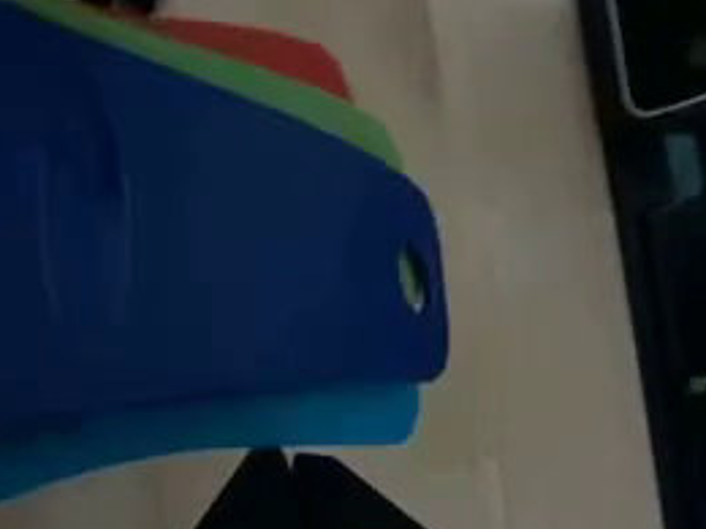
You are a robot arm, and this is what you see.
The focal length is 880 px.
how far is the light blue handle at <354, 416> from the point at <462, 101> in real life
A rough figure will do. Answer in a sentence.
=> The point at <462, 101> and the light blue handle at <354, 416> sit about 13 cm from each other.
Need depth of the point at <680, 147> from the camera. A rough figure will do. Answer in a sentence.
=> The point at <680, 147> appears at a camera distance of 25 cm.
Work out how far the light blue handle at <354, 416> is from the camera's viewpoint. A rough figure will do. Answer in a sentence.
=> The range from the camera to the light blue handle at <354, 416> is 12 cm.
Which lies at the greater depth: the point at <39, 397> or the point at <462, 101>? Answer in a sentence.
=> Of the point at <39, 397> and the point at <462, 101>, the one sitting further away is the point at <462, 101>.
